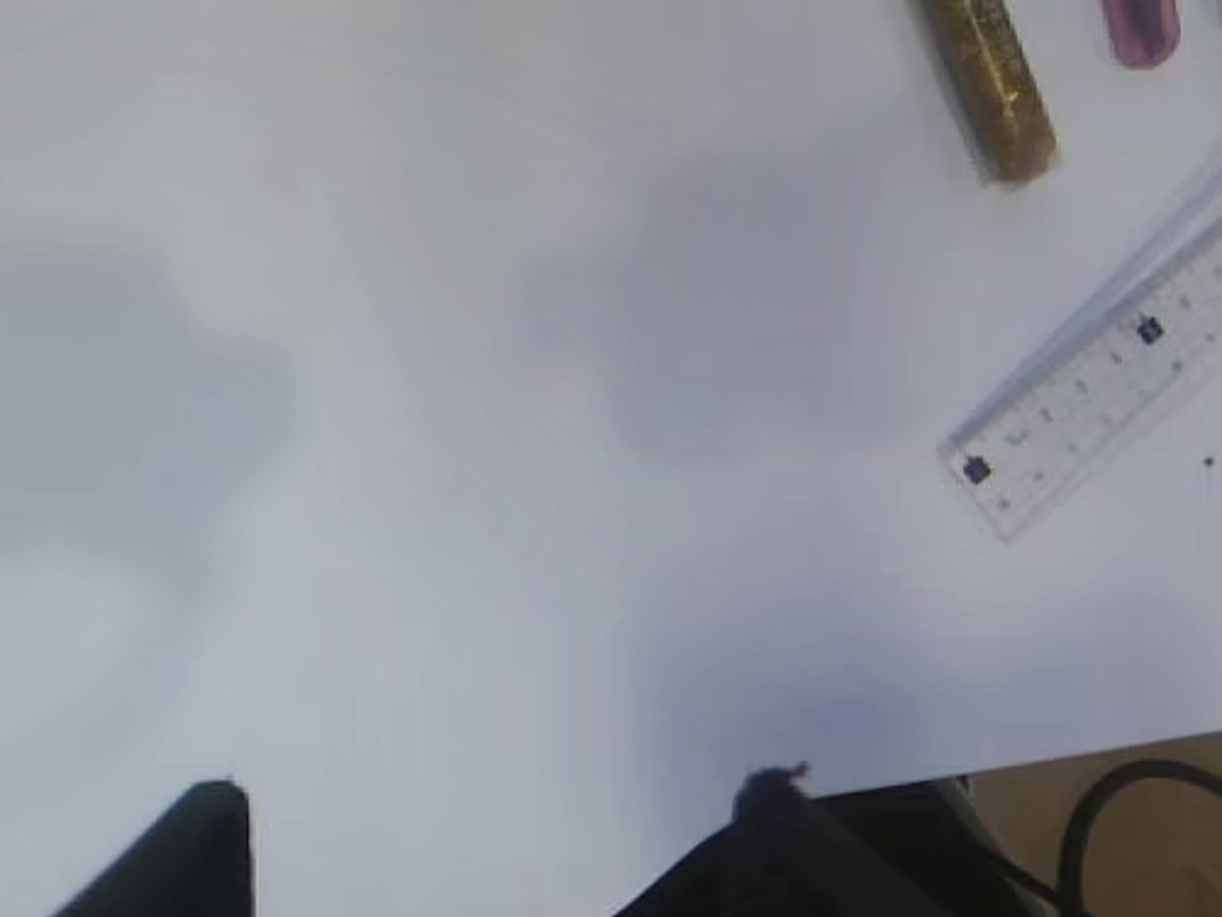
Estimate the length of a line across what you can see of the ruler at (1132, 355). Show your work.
True size ≈ 3.2 cm
Edges: (1088, 310), (1178, 403)
Size in pixels = sqrt((1178 - 1088)^2 + (403 - 310)^2) = 129 px
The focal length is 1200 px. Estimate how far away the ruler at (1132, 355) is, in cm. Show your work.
Depth = focal length * true size / size in pixels = 1200 * 3.2 / 129 = 29.8 cm
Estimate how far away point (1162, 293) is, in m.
0.282
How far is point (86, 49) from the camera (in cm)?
23.9
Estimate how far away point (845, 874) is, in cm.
9.7
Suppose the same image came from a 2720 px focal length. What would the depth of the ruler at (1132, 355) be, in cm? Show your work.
Depth = focal length * true size / size in pixels = 2720 * 3.2 / 129 = 67.5 cm
